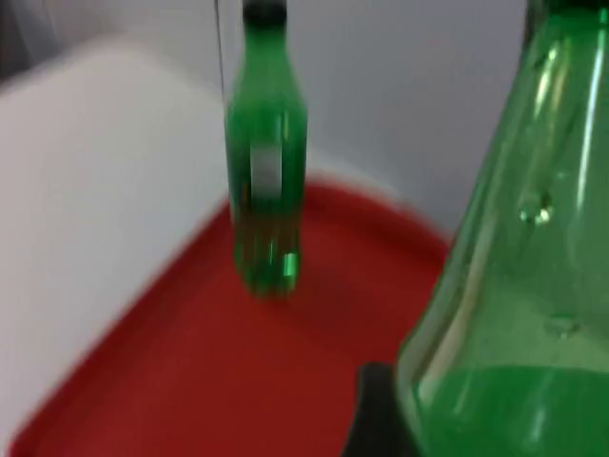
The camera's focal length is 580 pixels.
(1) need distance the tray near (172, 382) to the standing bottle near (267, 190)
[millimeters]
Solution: 192 millimeters.
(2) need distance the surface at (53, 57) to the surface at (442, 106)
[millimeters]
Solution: 713 millimeters.
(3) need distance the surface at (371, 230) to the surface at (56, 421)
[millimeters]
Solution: 341 millimeters.
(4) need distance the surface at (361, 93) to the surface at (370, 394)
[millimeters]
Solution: 496 millimeters.
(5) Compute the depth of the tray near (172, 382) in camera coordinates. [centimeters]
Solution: 50 centimeters.
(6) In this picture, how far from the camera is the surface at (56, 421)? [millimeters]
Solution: 463 millimeters.
